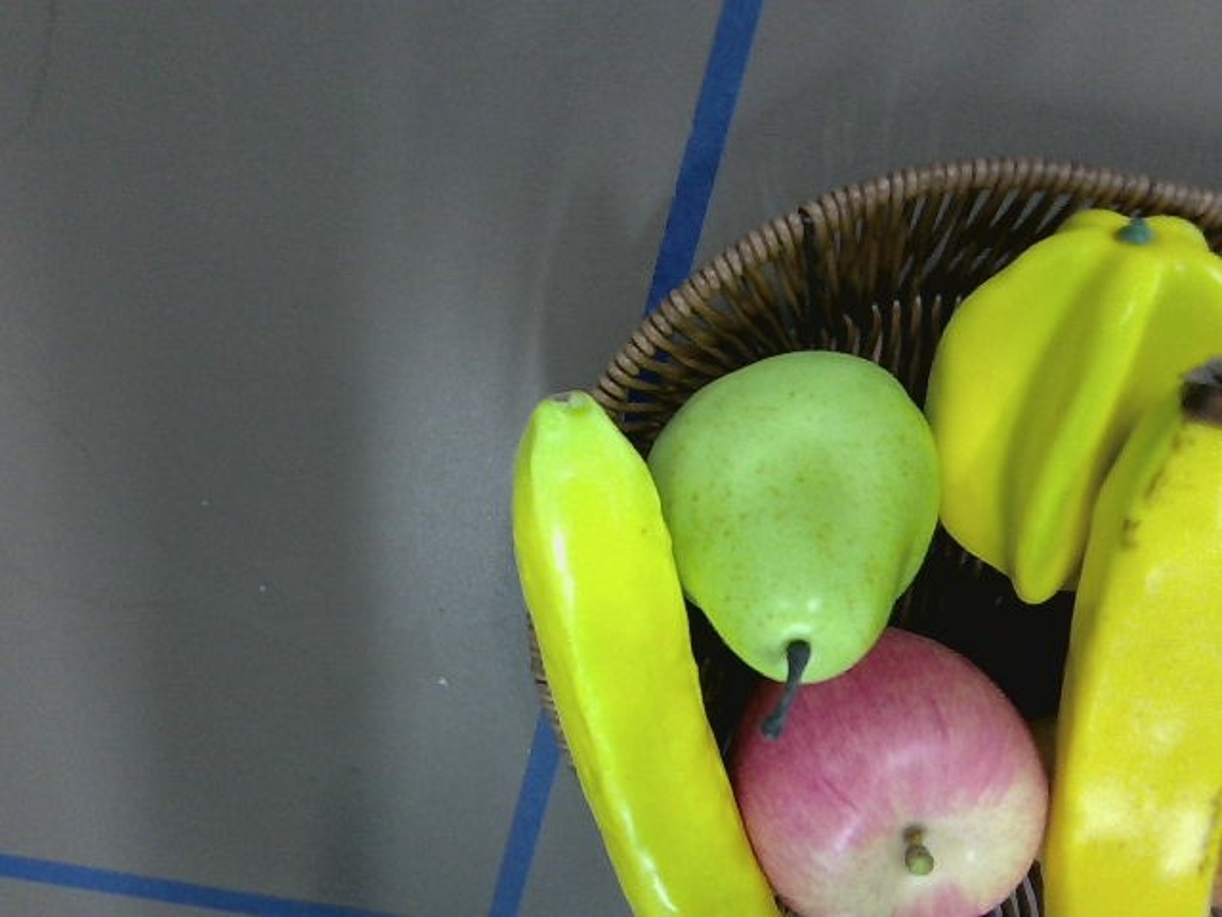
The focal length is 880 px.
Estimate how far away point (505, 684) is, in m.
0.287
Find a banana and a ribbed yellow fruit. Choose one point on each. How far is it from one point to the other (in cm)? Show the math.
Banana: pixel (611, 669), depth ≈ 19.8 cm
Ribbed yellow fruit: pixel (1060, 402), depth ≈ 18.6 cm
Offset in the image plane ≈ 11.2 cm
Depth offset = 19.8 − 18.6 = 1.2 cm
Total distance = √(offset in the image plane² + depth offset²) = √(11.2² + 1.2²) = 11.3 cm
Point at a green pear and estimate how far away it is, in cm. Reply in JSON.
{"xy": [793, 507], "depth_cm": 18.9}
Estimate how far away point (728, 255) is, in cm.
20.5
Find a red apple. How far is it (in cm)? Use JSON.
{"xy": [898, 782], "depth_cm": 20.9}
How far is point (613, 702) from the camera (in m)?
0.201
